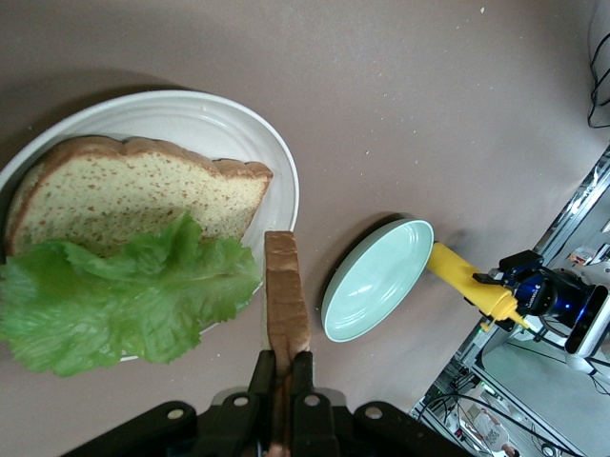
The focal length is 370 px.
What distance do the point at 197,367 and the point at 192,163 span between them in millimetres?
241

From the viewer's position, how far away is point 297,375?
138 mm

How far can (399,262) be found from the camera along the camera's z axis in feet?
1.786

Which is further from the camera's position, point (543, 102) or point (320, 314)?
point (543, 102)

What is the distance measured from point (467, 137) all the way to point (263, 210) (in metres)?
0.328

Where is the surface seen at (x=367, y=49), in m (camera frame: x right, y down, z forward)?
(0.047, -0.147, 0.293)

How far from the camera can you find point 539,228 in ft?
3.782

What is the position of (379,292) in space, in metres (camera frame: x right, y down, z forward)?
(0.108, 0.091, 0.558)

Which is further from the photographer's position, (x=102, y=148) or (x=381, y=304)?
(x=381, y=304)

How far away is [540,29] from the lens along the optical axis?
0.456 metres

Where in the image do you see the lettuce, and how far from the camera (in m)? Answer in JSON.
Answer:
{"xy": [123, 301], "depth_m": 0.217}

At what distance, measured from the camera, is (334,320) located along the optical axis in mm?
499

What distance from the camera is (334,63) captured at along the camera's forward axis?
280mm

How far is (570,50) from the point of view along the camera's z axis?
548mm

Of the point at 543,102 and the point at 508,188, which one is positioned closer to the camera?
the point at 543,102

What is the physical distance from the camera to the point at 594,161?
1.131 m

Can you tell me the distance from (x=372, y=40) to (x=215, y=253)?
0.677ft

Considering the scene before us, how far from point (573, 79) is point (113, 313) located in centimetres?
76.0
